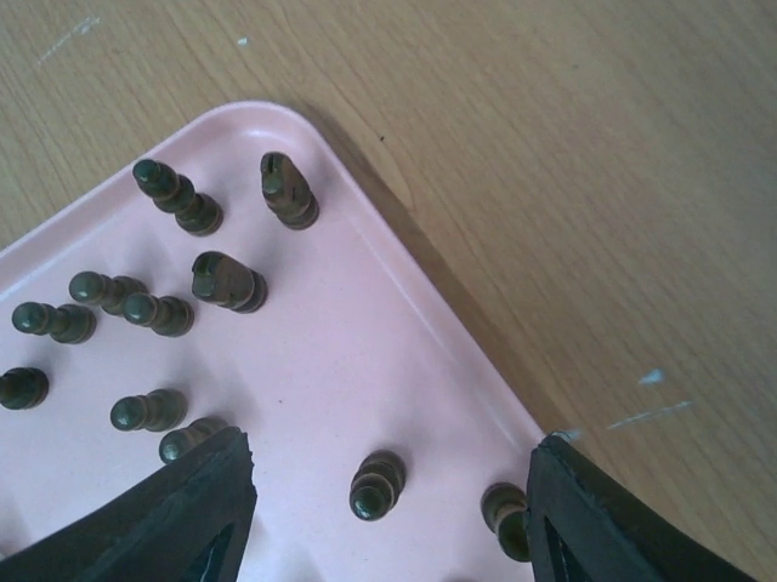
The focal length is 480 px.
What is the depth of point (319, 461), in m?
0.168
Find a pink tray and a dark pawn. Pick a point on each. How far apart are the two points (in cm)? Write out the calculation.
Pink tray: pixel (355, 363), depth ≈ 17.3 cm
Dark pawn: pixel (198, 212), depth ≈ 17.5 cm
Difference in the image plane ≈ 8.0 cm
Depth difference = 17.5 − 17.3 = 0.2 cm
Distance = √(difference in the image plane² + depth difference²) = √(8.0² + 0.2²) = 8.0 cm
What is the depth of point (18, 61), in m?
0.214
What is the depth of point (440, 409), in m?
0.168
